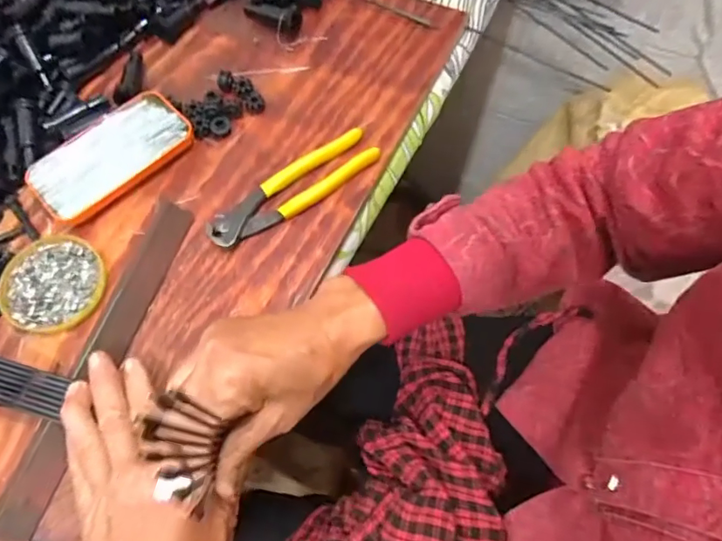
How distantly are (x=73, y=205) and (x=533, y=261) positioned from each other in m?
0.375

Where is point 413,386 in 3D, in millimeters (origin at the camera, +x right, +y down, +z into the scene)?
(52, 118, 517)

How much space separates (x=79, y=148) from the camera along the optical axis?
43.5 centimetres

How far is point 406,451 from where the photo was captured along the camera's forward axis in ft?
1.554

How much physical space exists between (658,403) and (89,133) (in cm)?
48.3

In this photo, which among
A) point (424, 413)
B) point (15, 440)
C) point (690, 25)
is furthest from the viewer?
point (690, 25)

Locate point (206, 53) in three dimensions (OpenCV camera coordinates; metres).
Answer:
(-0.163, -0.229, 0.515)

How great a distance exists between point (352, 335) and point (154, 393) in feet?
0.488

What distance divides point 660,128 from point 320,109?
0.286 metres

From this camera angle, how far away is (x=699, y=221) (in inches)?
11.22

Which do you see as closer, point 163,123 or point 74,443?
point 74,443

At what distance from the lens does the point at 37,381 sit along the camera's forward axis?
13.51 inches

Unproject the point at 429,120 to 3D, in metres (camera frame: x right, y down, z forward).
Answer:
(0.070, -0.155, 0.528)

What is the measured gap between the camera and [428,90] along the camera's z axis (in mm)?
514

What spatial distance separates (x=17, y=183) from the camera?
1.420 ft

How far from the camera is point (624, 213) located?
1.046ft

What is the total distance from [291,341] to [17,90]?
1.320ft

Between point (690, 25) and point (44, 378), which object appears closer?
point (44, 378)

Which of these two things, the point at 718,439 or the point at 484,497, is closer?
the point at 718,439

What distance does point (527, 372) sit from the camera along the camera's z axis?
494mm

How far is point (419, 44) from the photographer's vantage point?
52.3 centimetres

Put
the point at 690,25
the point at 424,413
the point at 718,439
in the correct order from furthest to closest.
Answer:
1. the point at 690,25
2. the point at 424,413
3. the point at 718,439

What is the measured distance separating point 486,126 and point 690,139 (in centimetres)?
81.7
